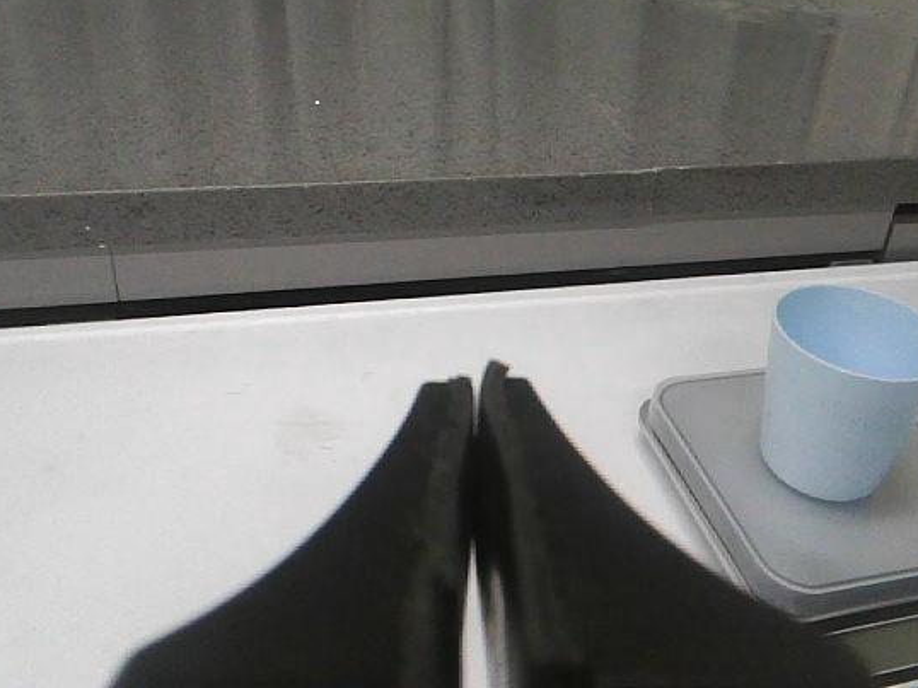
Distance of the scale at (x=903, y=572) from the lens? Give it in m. 0.366 m, roughly.
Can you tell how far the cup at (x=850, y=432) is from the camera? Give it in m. The depth is 0.372 m.
